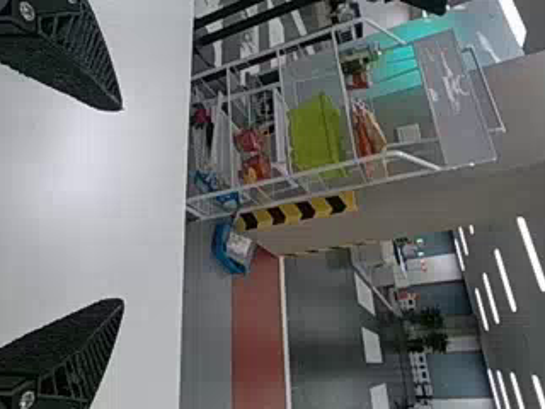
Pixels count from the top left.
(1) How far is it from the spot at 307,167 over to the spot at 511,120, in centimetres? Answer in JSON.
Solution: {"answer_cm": 117.7}
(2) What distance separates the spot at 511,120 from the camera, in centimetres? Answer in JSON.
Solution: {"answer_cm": 192.5}
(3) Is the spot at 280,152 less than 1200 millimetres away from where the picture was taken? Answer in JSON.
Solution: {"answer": false}
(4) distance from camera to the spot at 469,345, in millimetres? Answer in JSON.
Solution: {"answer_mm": 9907}
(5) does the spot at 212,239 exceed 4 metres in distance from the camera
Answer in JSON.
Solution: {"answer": false}
